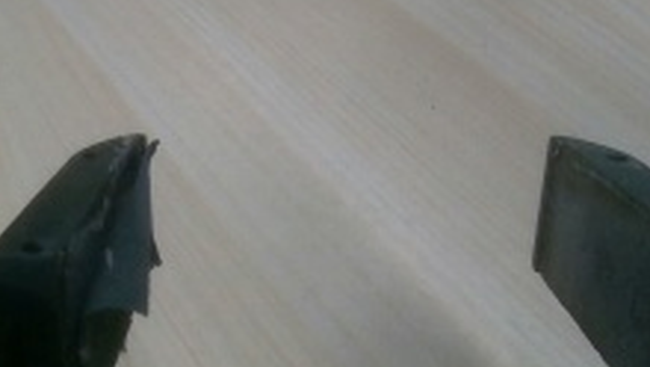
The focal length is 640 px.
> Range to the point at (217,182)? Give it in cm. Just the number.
16.5
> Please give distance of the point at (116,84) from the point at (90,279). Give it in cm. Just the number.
12.2
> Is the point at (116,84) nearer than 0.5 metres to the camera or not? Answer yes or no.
Yes.
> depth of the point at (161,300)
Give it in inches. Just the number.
5.9
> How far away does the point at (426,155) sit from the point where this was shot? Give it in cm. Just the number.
16.4
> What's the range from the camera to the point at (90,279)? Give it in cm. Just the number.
7.3
